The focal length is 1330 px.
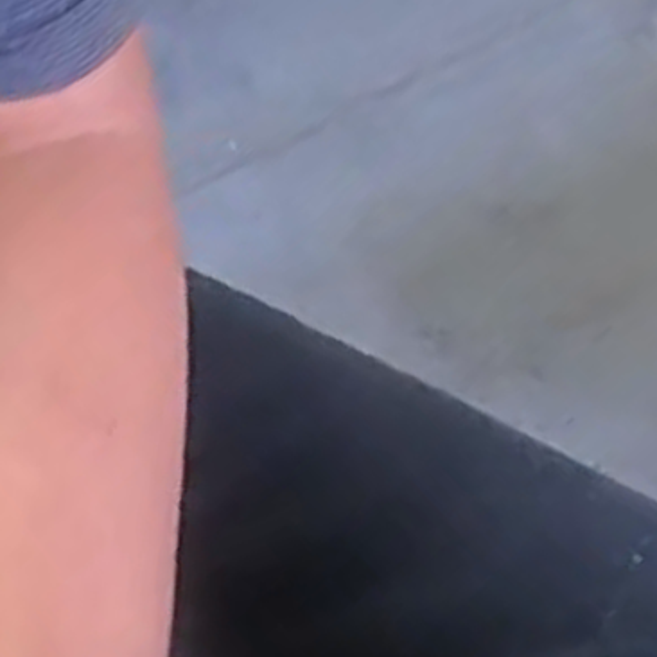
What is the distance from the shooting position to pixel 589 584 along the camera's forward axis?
44.6 centimetres

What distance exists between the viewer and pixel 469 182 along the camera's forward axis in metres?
1.289

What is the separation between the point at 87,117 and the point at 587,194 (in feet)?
3.221

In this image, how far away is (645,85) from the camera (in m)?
1.330

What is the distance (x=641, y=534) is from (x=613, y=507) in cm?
1.4

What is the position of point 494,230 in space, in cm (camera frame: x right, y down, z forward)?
(15.2, -9.1, 124.4)

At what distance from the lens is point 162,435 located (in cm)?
34.3

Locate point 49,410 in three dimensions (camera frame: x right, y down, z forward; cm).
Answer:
(-6.9, 2.0, 32.4)

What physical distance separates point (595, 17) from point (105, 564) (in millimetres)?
1175

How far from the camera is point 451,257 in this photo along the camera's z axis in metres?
1.217

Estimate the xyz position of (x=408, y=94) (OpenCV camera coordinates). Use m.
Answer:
(0.081, -0.241, 1.369)

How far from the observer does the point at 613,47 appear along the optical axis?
1.358 m

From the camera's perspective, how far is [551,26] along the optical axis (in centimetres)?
138.9

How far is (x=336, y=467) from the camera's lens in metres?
0.464

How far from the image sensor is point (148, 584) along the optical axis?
12.95 inches

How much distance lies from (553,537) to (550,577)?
0.015 m

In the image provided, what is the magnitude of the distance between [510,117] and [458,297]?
0.814ft
